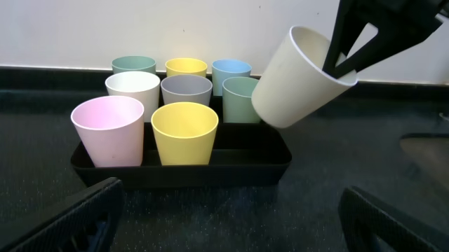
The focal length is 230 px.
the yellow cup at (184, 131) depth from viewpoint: 31.4 centimetres
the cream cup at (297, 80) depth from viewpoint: 19.3 centimetres
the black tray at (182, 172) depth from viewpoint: 27.0 centimetres
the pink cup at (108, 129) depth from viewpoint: 23.1 centimetres
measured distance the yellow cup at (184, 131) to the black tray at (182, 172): 6.5 centimetres
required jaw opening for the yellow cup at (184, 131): 6.9 centimetres
